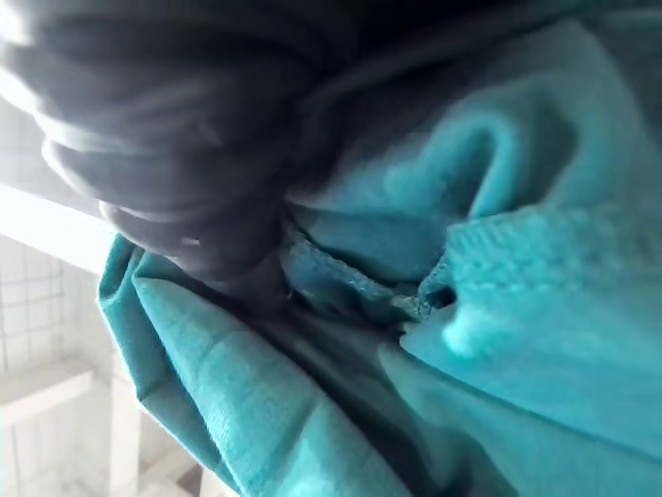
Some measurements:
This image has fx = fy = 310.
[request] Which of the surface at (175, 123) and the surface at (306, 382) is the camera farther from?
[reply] the surface at (306, 382)
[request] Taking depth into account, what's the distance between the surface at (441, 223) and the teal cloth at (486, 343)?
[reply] 2.3cm
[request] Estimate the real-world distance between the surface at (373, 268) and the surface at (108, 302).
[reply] 7.4cm
